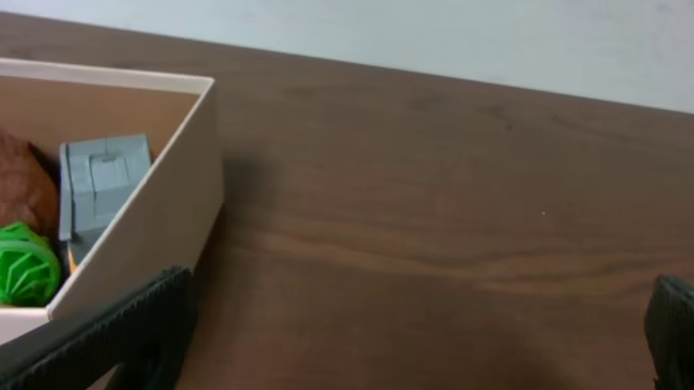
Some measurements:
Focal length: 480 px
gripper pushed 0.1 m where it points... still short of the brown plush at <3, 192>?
yes
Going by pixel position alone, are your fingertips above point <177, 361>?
yes
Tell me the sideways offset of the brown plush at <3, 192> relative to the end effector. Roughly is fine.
0.22 m left
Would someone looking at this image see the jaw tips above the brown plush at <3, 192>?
no
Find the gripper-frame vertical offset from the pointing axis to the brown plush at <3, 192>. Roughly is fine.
0.06 m down
